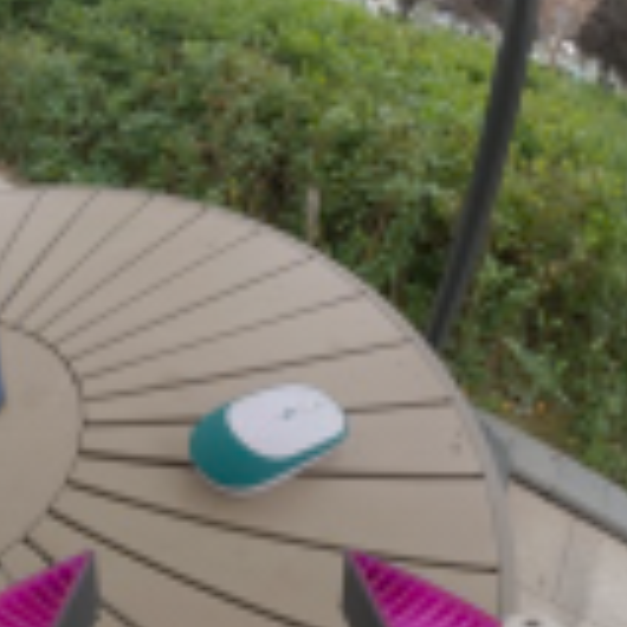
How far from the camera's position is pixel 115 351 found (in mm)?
362

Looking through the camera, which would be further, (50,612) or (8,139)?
(8,139)

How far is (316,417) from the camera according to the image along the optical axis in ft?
1.05

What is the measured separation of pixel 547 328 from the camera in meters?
1.45

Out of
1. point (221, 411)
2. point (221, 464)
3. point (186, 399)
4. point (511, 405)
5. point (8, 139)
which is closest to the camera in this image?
point (221, 464)

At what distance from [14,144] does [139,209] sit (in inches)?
85.04

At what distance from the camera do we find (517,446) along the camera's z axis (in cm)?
142.1

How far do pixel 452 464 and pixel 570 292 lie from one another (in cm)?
128.2

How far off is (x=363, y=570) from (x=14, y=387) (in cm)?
28.8

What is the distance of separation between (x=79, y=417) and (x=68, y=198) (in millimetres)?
350

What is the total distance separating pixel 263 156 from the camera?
5.777 feet

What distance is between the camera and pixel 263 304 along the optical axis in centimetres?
44.3

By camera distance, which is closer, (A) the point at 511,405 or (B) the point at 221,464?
(B) the point at 221,464

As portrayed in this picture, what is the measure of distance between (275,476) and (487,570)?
145mm

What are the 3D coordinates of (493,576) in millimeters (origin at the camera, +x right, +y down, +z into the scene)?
(115, 152, 269)

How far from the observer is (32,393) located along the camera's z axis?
1.032 ft

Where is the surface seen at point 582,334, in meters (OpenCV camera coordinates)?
(0.823, 0.041, 1.415)

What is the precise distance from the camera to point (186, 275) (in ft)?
1.51

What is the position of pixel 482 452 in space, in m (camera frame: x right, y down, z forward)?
(0.125, 0.096, 0.351)

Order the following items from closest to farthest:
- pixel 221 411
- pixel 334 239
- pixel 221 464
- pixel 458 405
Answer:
pixel 221 464 < pixel 221 411 < pixel 458 405 < pixel 334 239

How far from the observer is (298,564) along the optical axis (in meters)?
0.26

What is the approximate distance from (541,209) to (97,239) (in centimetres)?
128.3

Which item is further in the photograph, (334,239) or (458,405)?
(334,239)
